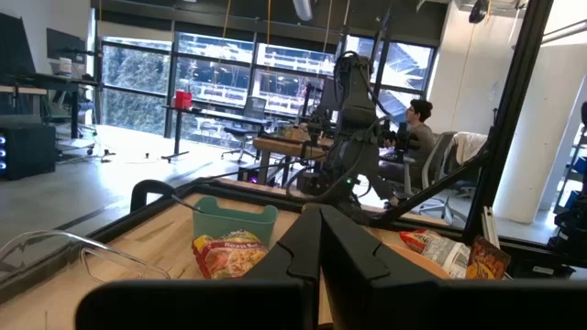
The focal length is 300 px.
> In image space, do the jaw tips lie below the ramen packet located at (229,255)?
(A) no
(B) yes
(A) no
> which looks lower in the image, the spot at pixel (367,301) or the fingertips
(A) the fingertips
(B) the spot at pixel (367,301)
(B) the spot at pixel (367,301)
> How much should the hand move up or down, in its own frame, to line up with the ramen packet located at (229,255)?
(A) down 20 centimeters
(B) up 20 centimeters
(A) down 20 centimeters
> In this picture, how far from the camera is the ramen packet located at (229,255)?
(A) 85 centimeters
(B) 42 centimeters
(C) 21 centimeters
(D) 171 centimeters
(B) 42 centimeters
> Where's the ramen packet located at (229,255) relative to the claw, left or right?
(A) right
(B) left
(B) left
